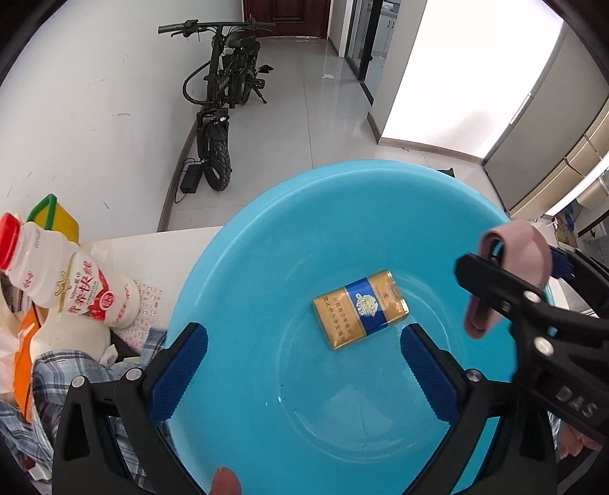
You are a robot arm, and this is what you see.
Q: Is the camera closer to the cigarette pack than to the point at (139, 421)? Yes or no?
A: No.
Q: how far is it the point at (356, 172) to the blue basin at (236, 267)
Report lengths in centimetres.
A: 10.6
